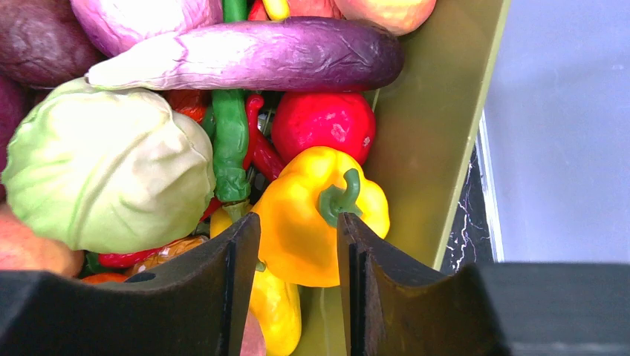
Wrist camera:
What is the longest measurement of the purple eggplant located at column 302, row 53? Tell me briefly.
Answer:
Probably 6.0in.
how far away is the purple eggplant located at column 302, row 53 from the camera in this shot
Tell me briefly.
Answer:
Close to 6.7in.
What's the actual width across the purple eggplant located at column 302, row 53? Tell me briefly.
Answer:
About 1.3in across.
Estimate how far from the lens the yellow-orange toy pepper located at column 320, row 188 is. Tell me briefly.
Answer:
Somewhere near 6.6in.
